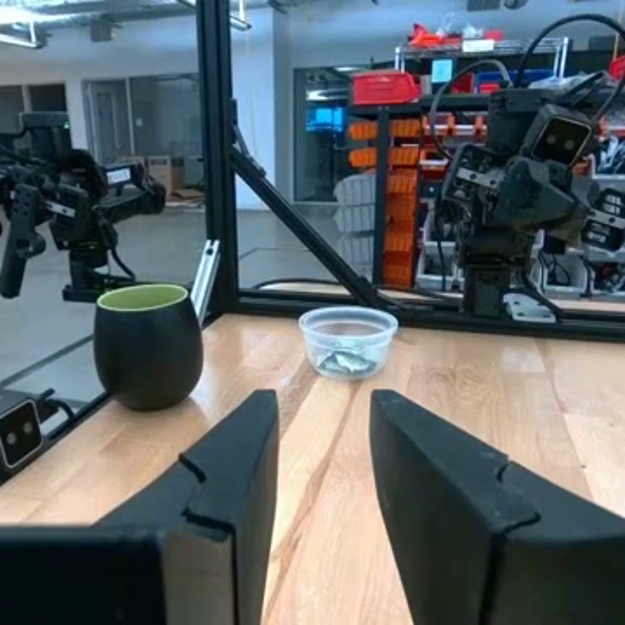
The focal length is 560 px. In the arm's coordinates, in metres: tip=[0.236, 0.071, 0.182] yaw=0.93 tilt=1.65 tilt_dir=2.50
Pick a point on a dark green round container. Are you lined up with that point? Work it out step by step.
Dark green round container: pixel (146, 344)
Spot straight below the gripper: below the image
Gap right in the image ≈ -0.118 m
Gap up in the image ≈ 0.361 m
Image right, in the arm's axes = (cos(yaw), sin(yaw)) = (cos(0.93), sin(0.93)) = (0.598, 0.802)
Image up, in the arm's axes = (-sin(yaw), cos(yaw)) = (-0.802, 0.598)
Move = gap right × image right + gap up × image up = -0.118 × (0.598, 0.802) + 0.361 × (-0.802, 0.598) = (-0.360, 0.121) m
Target = tip + move = (0.236, 0.071) + (-0.360, 0.121) = (-0.124, 0.192) m
Length of the move = √((-0.360)² + 0.121²) = 0.380 m
Lined up (within 0.02 m)? 0.380 ≥ 0.02, so no
